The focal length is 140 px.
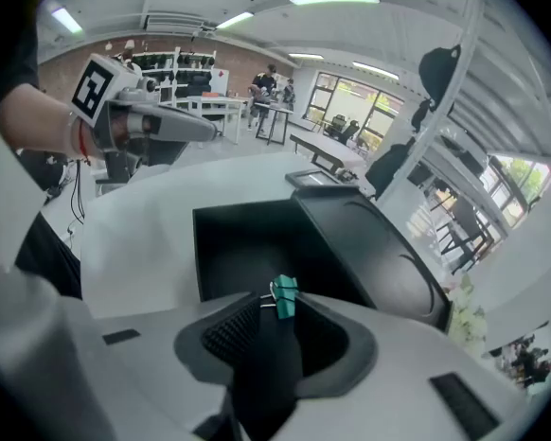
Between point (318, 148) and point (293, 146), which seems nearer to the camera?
point (318, 148)

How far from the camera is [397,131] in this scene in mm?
3194

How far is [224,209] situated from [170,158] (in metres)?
0.14

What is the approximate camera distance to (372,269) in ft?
0.41

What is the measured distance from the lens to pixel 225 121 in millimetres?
2425

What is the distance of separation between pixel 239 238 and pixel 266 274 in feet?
0.20

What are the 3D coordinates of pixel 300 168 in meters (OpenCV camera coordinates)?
(0.075, -0.156, 0.410)

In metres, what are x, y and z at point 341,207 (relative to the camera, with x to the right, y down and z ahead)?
(0.090, -0.018, 0.184)

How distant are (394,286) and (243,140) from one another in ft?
10.62

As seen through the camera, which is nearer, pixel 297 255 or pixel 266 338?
pixel 266 338

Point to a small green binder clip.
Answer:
(285, 297)

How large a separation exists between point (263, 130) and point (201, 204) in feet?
12.55

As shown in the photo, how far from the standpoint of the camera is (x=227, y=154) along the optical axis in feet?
7.00

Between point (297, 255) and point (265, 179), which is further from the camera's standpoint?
point (265, 179)

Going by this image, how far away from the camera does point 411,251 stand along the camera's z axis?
0.16m

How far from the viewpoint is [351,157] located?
1.25m

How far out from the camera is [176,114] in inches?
4.67

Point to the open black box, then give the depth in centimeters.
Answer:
[245, 244], 19.7 centimeters

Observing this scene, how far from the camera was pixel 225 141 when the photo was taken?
2526 mm
